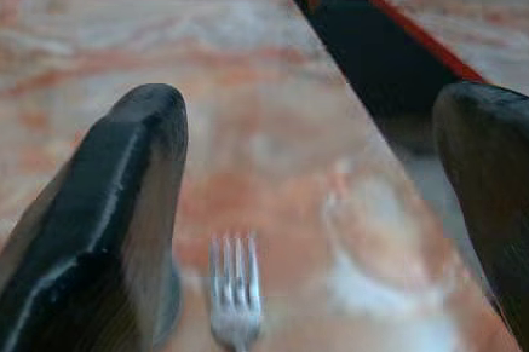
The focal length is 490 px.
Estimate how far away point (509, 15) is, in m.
0.774
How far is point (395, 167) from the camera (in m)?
0.342
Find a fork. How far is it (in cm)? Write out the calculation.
Pixel: (237, 305)
Opposite edges: (210, 312), (261, 311)
Apparent size = sqrt((261 - 210)^2 + (312 - 311)^2) = 51 px
Physical size ≈ 2.3 cm
Distance = focal length * physical size / apparent size = 490 * 2.3 / 51 = 22.1 cm
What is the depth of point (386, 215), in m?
0.293
